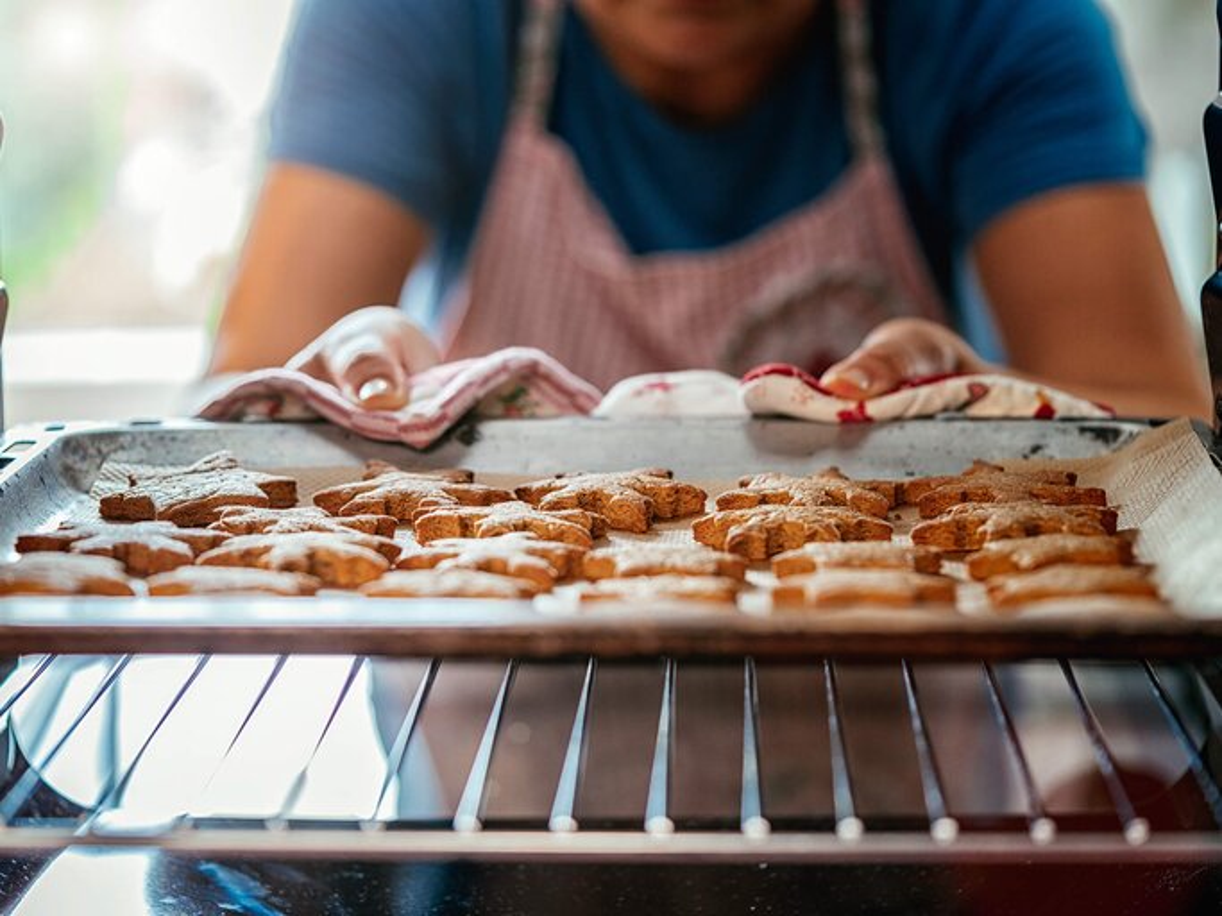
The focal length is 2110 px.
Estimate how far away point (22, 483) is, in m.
0.81
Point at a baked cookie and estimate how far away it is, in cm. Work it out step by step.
Pixel: (127, 544)
Endpoints: (16, 539), (224, 539)
Size in pixels = 224 - 16 = 208 px
Physical size ≈ 7.5 cm
Distance from the camera = focal length * physical size / size in pixels = 2110 * 7.5 / 208 = 76.1 cm
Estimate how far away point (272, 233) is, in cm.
111.3
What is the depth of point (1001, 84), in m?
1.13
